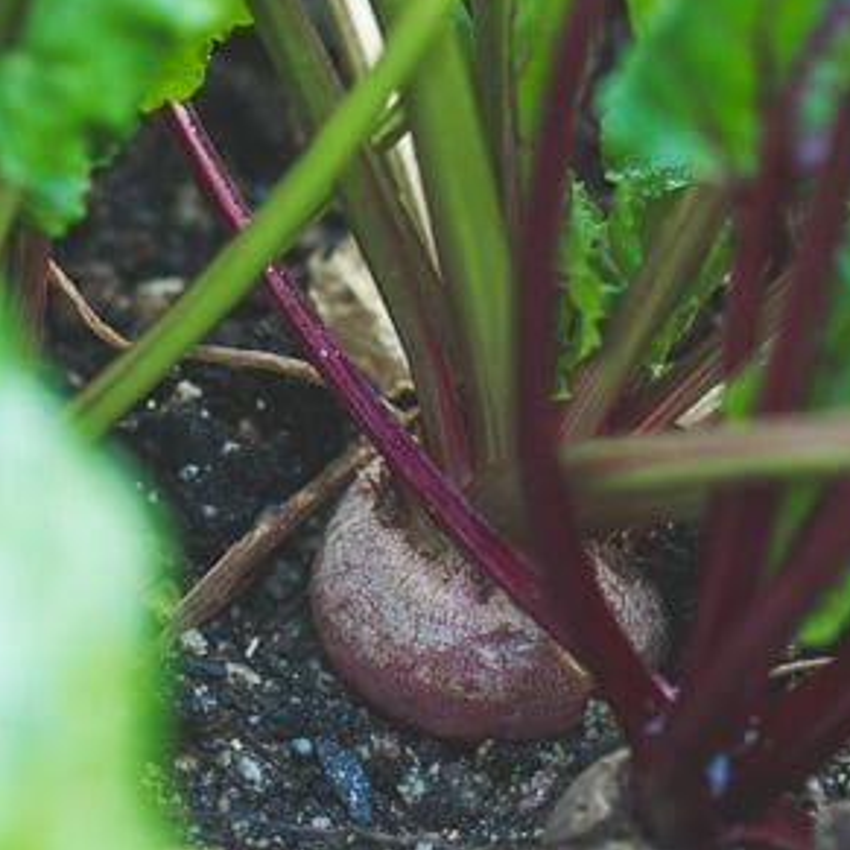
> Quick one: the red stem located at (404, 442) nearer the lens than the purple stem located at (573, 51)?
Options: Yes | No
No
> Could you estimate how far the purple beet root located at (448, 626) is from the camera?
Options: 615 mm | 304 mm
615 mm
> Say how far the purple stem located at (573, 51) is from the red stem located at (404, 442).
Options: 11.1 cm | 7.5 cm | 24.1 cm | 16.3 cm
11.1 cm
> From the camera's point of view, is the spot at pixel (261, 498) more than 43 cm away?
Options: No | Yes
Yes
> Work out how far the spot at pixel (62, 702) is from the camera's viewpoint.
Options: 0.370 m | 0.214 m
0.370 m
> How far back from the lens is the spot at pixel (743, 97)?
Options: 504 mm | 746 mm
504 mm
